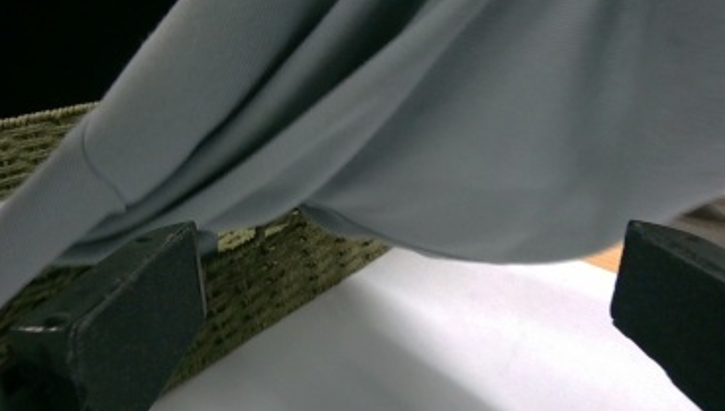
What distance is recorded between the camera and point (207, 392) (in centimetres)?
25.4

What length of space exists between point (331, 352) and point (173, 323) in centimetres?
21.0

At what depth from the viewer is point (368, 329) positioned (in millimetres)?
292

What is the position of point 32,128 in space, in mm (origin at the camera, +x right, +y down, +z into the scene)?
(-287, -67, 375)

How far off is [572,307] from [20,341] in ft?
1.04

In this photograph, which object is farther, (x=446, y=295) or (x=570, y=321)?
(x=446, y=295)

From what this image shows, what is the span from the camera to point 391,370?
260mm

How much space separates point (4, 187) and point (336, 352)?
0.33 metres

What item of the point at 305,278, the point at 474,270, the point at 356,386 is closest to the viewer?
the point at 356,386

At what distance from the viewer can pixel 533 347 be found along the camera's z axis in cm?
27.0

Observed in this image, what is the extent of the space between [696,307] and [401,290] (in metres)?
0.26

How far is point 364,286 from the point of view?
33.3cm

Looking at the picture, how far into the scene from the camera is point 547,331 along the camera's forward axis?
282 millimetres

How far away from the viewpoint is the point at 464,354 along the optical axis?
0.27 metres

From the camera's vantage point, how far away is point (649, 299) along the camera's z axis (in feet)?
0.27

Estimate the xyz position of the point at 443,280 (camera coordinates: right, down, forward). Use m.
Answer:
(0.063, 0.059, 0.334)

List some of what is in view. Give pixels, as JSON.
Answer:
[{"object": "garment", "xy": [446, 120]}]
